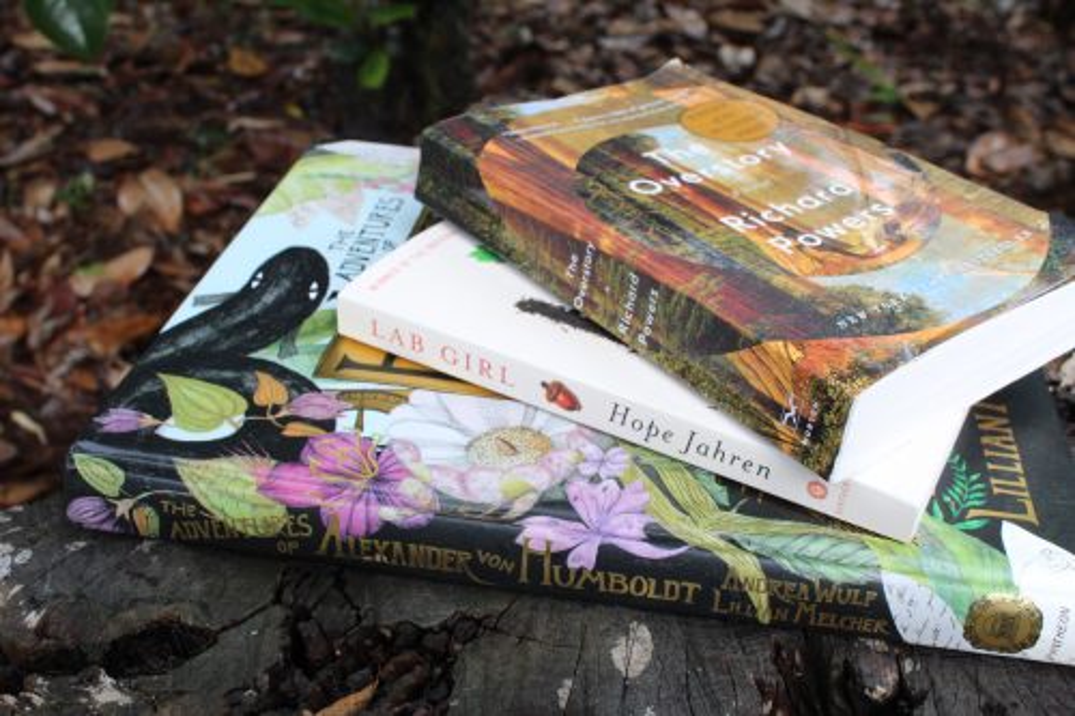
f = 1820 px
Operator: What's the 3D distance the book spine located at (564, 581) to the white book spine located at (631, 422)?
[1] 2.1 inches
[2] 1.0 inches
Robot: [1] 2.1 inches
Operator: So how far is the spot at pixel (280, 405) from the book located at (605, 377)?
[1] 2.0 inches
[2] 4.0 inches
Robot: [2] 4.0 inches
Operator: If you measured from the camera, how much farther would the spot at pixel (643, 104) be than the book spine located at (564, 581)?
[1] 4.6 inches
[2] 12.6 inches
[3] 20.8 inches
[4] 7.6 inches
Robot: [1] 4.6 inches
Operator: The white book spine located at (631, 422) is less than 10 inches from camera, true?
[1] No
[2] Yes
Robot: [1] No
Operator: What depth would a depth sensor at the camera report for the book located at (605, 377)?
[1] 40.3 inches
[2] 6.5 inches
[3] 22.0 inches
[4] 12.0 inches
Robot: [3] 22.0 inches
